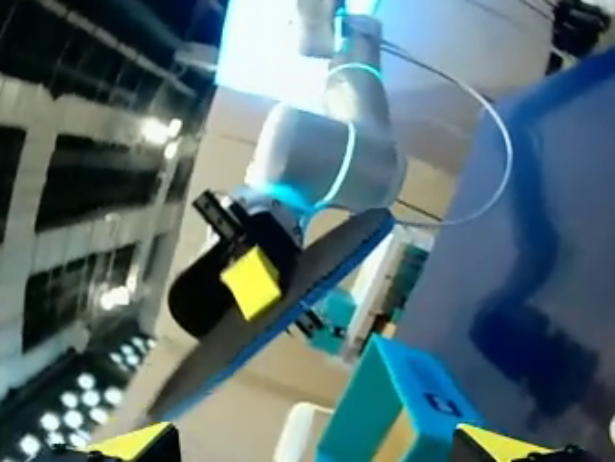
<question>Could you check which is nearer to the camera, the point at (493, 95) or the point at (548, 444)?</question>
<answer>Looks like the point at (548, 444).</answer>
<question>What's the camera's distance to the point at (431, 411)? In mm, please.</question>
<answer>The depth is 437 mm.</answer>
<question>The point at (2, 422) or the point at (457, 240), which one's closer?</question>
<answer>The point at (457, 240) is nearer the lens.</answer>
<question>Estimate the camera's range to the point at (296, 442). In mm, please.</question>
<answer>Approximately 1977 mm.</answer>
